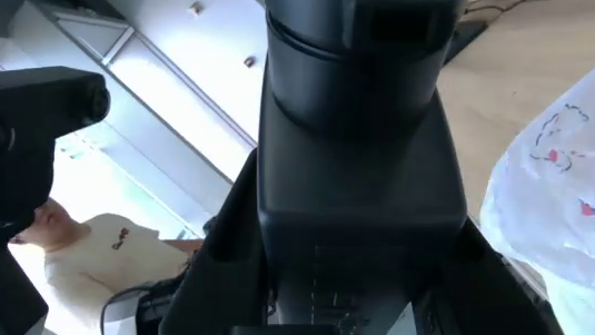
Do you think the spot at (345, 184) or the spot at (535, 47) is closer to the camera? Tell me briefly.
The spot at (345, 184) sits closer.
The spot at (308, 104) from the spot at (303, 119), distance? (Unit: centimeters) Tell me briefly.
They're about 0.4 cm apart.
Check the photo: how much farther is the spot at (574, 28) than the spot at (303, 119)? (Unit: centimeters) Tell me briefly.
I'd say 50.7 cm.
